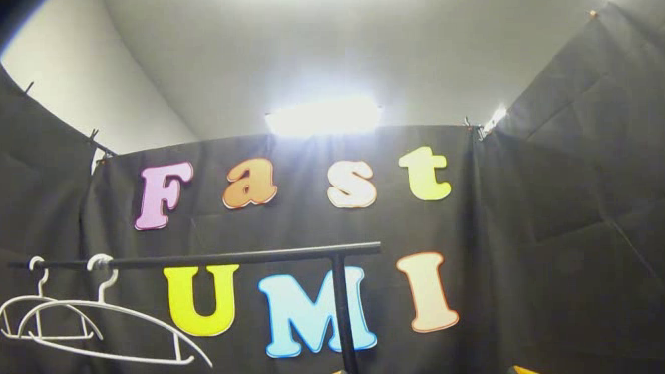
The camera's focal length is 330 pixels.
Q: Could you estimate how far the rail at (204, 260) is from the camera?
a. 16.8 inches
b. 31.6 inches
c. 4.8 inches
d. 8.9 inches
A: a.
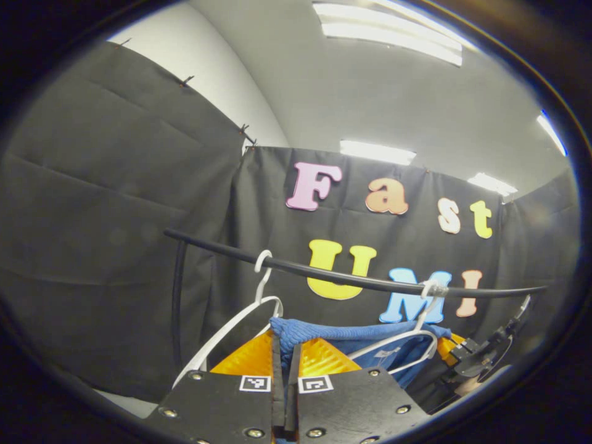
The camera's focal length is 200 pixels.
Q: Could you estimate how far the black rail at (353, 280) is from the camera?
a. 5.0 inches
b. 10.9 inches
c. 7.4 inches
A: b.
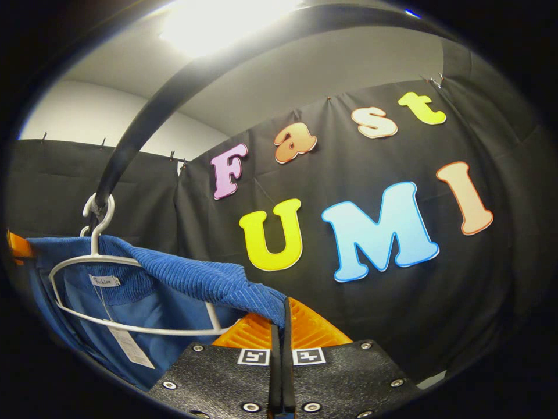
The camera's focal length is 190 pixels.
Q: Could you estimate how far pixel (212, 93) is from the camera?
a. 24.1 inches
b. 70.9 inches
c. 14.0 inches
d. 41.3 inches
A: b.
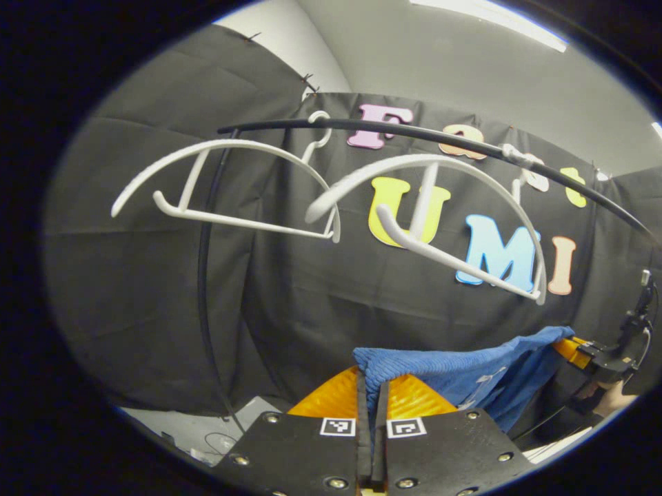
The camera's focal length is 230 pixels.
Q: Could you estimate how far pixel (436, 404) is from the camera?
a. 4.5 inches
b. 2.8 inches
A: b.
